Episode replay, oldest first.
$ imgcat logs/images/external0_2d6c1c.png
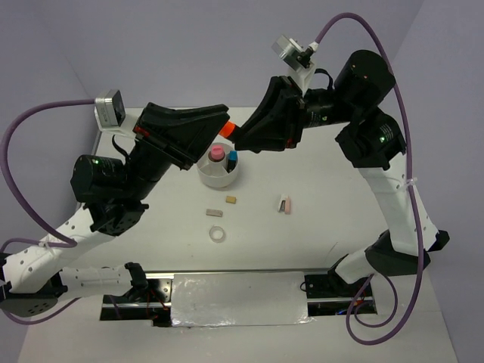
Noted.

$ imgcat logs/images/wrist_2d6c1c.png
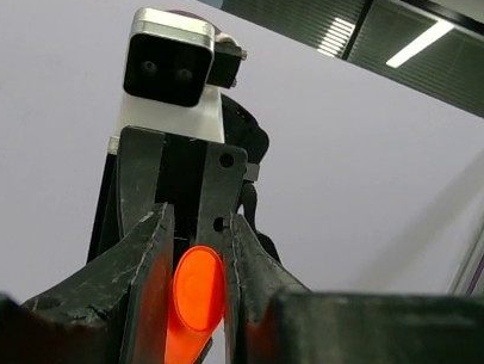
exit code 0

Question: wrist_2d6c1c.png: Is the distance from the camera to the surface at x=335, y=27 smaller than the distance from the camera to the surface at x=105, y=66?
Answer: no

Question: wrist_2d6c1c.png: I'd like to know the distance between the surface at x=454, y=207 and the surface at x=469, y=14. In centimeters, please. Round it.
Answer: 286

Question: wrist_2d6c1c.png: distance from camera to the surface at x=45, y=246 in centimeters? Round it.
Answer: 76

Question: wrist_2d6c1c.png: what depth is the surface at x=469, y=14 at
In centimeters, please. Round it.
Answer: 307

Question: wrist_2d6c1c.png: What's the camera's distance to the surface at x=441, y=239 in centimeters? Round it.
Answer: 72

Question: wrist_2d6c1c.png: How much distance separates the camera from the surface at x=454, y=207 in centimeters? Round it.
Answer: 71

